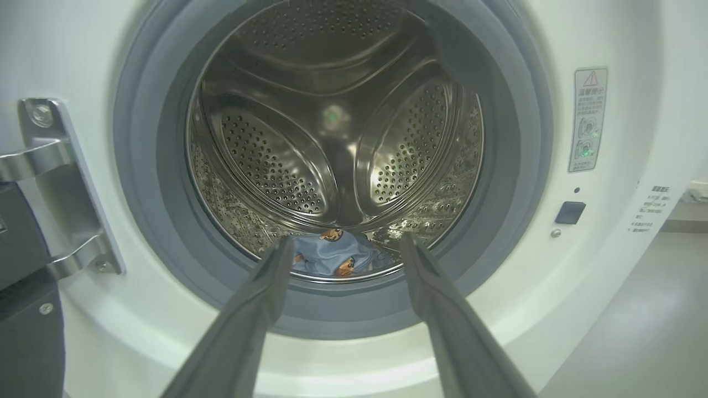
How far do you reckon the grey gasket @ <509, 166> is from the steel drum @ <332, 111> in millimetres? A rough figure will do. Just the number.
373
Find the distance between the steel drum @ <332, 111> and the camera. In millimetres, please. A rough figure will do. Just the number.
516
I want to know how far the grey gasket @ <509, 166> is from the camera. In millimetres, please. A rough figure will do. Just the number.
228
